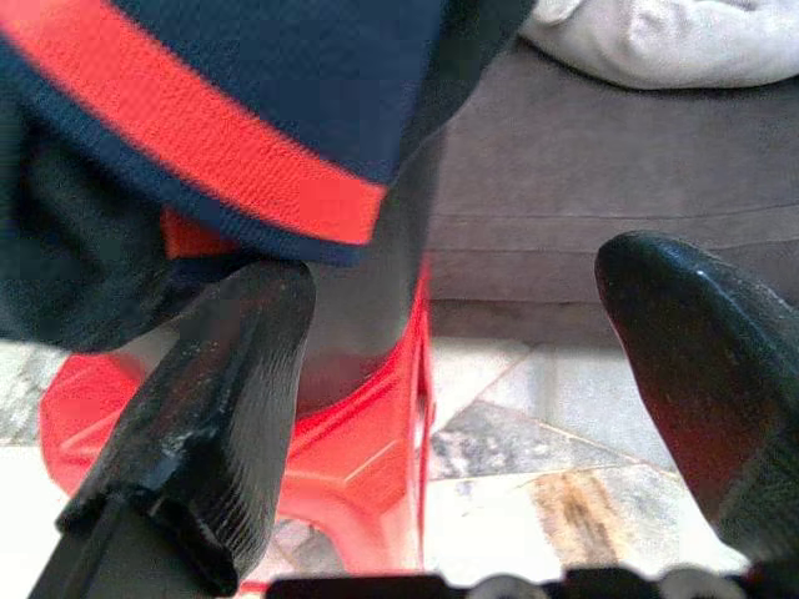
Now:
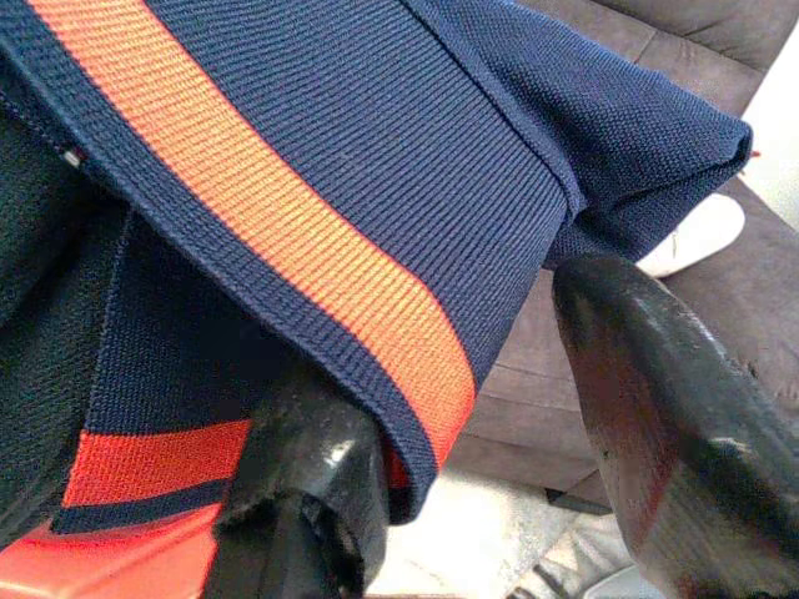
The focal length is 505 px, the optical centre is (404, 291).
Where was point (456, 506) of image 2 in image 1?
[616, 384]
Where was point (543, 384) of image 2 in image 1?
[682, 228]
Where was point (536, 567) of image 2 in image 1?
hidden
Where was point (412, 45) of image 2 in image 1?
out of view
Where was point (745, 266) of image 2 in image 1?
out of view
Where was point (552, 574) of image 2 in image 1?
hidden
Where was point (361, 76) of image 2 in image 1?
out of view
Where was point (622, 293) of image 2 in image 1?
on the gripper
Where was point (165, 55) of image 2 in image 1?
out of view
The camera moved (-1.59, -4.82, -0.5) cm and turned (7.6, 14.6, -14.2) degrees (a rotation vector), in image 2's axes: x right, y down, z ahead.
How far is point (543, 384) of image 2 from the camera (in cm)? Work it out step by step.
In image 1: (682, 228)
Lens distortion: small
Corrected for the turn = (682, 228) rotated by (-7.6, -14.6, 14.2) degrees = (531, 346)
Disparity in y = 346 − 384 = -38 px
Pixels from centre = 346 − 291 = 55 px
Depth = (focal length × move down − pixels from centre × move ahead) ÷ disparity = (505 × (-4.82) − 55 × (-0.5)) ÷ (-38) = (-2434.1 − (-27.5)) ÷ (-38) = -2406.6 ÷ (-38) = 63.3 cm
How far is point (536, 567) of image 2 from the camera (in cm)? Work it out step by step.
In image 1: hidden, so can't triangulate
Estimated depth ≈ 85.3 cm
